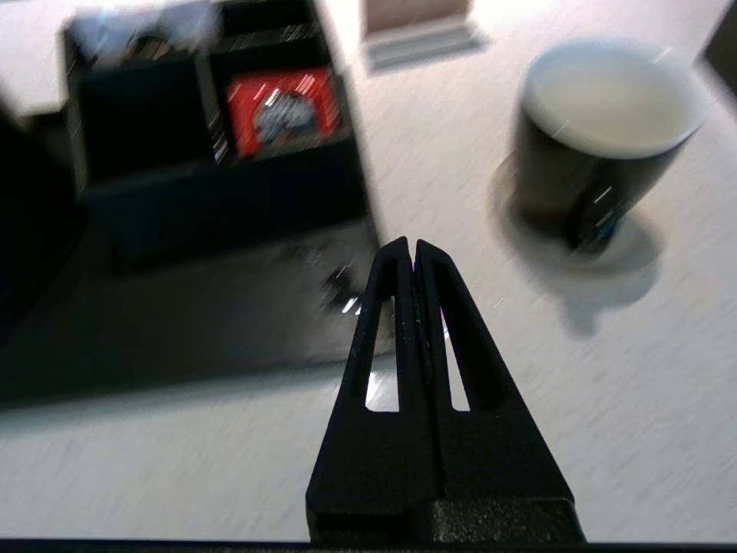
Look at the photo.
<question>The surface at column 736, row 130: less than 10 in from camera? True or false?</question>
<answer>False</answer>
<question>Hey, which is nearer the camera, the surface at column 596, row 377 or the surface at column 195, row 226?</question>
<answer>The surface at column 596, row 377</answer>
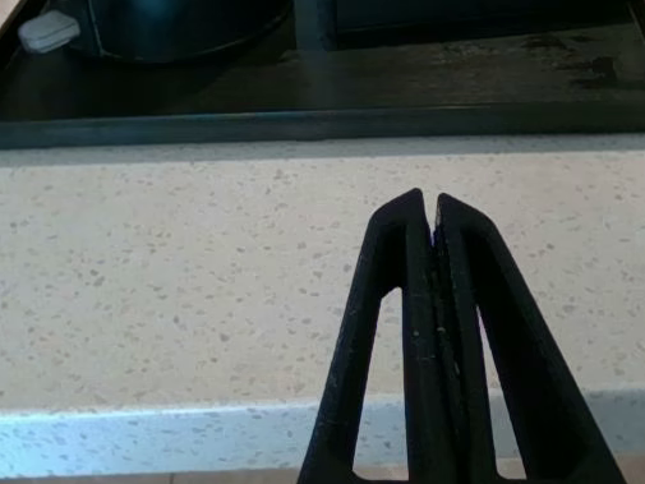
<question>The surface at column 100, row 181: less than 35 in from camera? True or false?</question>
<answer>True</answer>
<question>Hey, which is nearer the camera, the surface at column 508, row 157 or the surface at column 399, row 36?</question>
<answer>The surface at column 508, row 157</answer>
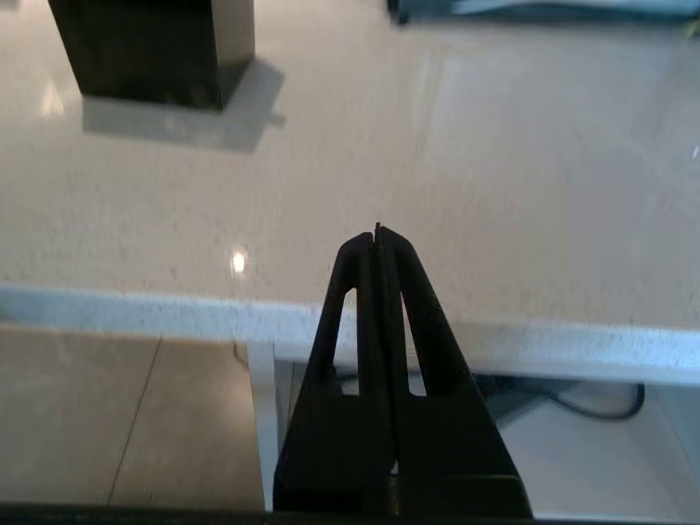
<question>The surface at column 258, row 151: less than 8 in from camera? True or false?</question>
<answer>False</answer>
<question>Hey, which is nearer the camera, the surface at column 656, row 296 or the surface at column 492, row 121?</question>
<answer>The surface at column 656, row 296</answer>
